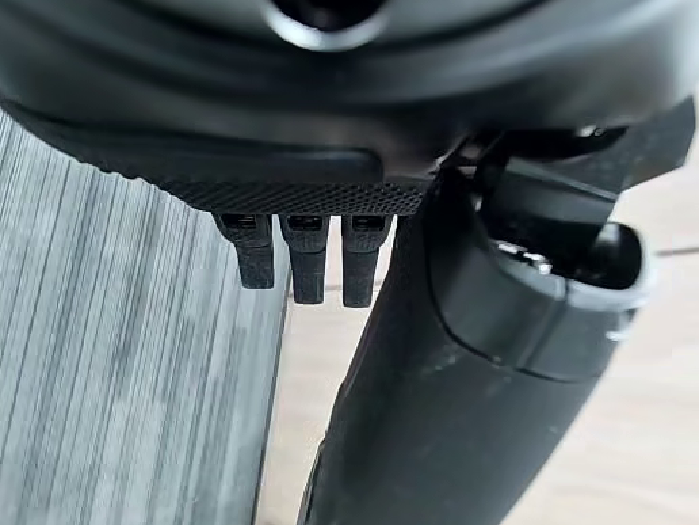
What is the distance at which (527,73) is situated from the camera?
48mm

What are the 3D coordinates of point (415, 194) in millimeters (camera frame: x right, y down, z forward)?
(13, -13, 82)

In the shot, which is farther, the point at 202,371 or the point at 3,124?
the point at 202,371

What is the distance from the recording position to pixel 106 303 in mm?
596

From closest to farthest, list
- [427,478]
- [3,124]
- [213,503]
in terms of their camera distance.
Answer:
[427,478] → [3,124] → [213,503]

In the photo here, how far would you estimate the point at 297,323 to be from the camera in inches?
30.79

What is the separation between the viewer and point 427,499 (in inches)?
2.84

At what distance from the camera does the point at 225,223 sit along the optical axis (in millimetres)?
116

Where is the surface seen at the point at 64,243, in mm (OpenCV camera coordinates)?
(-396, -25, 564)

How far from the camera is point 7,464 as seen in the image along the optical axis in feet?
1.64

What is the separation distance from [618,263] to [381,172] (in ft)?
0.13

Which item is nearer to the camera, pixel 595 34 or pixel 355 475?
pixel 595 34

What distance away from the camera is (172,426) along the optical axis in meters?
0.65

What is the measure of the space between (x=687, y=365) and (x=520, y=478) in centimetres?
40.3

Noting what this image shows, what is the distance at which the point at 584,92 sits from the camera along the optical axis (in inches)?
1.94

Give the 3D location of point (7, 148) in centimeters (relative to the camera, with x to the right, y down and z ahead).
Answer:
(-44.2, -14.6, 53.0)

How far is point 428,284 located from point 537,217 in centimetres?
1.9

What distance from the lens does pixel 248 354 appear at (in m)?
0.76

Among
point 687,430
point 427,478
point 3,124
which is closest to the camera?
point 427,478

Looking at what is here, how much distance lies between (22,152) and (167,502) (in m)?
0.56

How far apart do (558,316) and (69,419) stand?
0.68 m

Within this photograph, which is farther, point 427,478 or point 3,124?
point 3,124

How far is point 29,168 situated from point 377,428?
658mm
